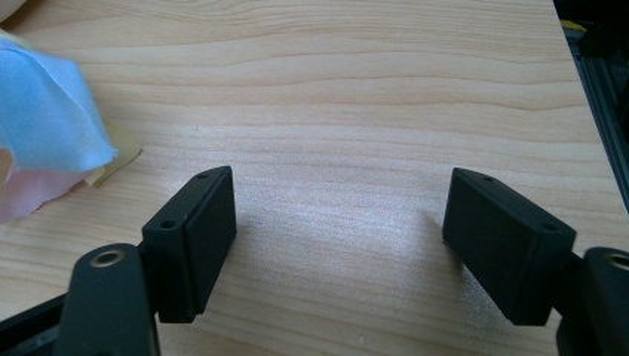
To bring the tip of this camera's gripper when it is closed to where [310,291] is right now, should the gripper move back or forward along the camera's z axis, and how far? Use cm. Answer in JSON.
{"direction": "back", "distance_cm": 1.7}

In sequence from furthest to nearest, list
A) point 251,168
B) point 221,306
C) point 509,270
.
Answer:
point 251,168 > point 221,306 > point 509,270

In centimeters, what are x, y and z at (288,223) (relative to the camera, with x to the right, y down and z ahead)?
(-0.8, 1.5, 10.6)

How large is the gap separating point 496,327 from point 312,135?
0.276 ft

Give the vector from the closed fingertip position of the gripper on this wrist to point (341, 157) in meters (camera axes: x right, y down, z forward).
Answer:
(0.001, -0.014, 0.005)

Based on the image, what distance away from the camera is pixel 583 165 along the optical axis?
0.115 m

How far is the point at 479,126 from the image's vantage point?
124 millimetres

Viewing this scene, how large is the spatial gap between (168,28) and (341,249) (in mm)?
132

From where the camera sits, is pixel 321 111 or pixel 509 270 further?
pixel 321 111

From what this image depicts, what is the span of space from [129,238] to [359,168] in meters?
0.080

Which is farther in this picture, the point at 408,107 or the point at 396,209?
the point at 408,107

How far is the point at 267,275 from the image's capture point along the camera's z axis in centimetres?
9.7

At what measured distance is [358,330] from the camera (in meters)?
0.090

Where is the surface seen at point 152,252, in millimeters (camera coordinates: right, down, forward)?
(-32, 15, 64)

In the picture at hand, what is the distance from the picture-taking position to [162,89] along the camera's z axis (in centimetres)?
13.4

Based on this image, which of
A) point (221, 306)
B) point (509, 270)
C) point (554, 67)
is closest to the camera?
point (509, 270)

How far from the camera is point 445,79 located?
136 mm

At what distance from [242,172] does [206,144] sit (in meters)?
0.019

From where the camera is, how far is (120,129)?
4.85 inches

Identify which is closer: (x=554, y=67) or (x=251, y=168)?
(x=251, y=168)

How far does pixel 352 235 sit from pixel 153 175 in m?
0.073

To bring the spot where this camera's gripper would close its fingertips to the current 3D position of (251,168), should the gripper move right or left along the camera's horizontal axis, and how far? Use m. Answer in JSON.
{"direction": "left", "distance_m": 0.031}

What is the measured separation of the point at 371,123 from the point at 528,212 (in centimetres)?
6.9

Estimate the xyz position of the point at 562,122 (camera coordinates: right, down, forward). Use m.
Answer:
(0.097, -0.022, 0.125)

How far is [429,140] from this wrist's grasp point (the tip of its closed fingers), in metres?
0.041

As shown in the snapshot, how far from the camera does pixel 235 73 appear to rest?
0.138m

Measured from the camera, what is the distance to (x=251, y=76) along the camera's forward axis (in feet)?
0.450
